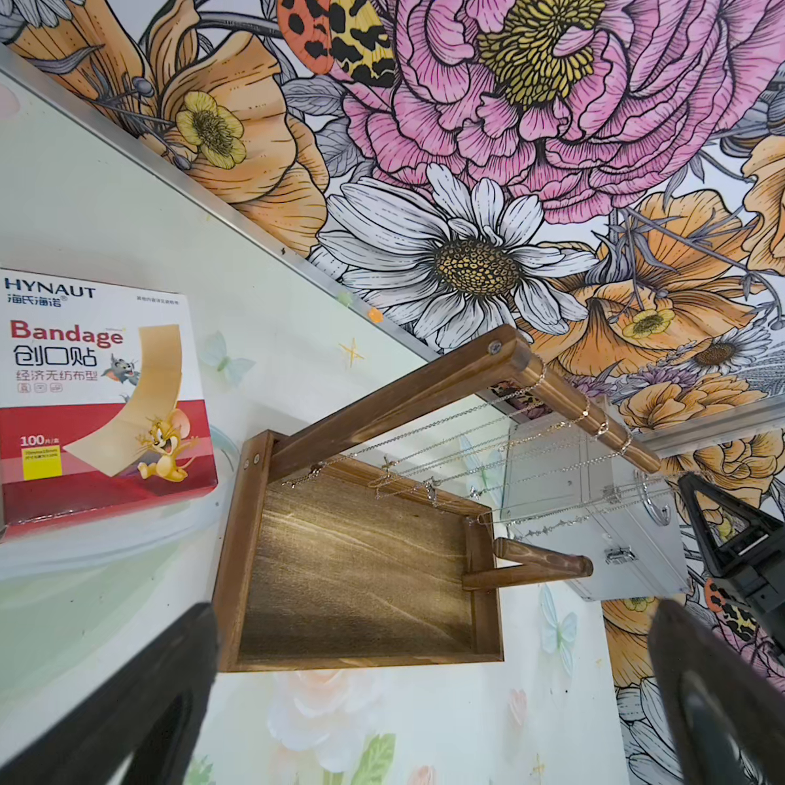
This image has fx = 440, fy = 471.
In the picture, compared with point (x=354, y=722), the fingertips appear higher.
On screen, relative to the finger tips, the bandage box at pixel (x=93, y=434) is higher.
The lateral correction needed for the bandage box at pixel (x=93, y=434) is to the left.
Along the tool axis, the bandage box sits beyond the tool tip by 0.145 meters.
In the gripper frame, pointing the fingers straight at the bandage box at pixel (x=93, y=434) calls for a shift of 0.194 meters left and 0.049 meters down.
